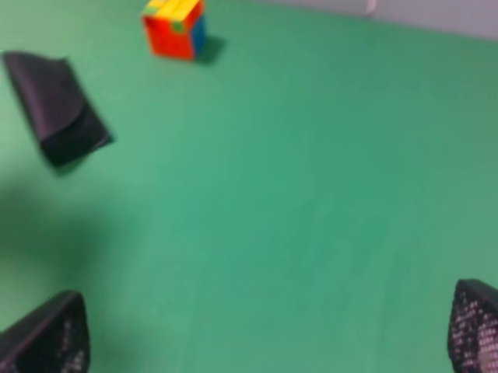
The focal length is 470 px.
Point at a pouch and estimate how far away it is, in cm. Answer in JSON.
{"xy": [57, 109], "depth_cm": 50.1}
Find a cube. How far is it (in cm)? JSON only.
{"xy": [174, 28], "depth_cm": 57.0}
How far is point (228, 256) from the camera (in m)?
0.412
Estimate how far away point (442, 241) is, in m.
0.420
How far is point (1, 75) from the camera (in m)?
0.574
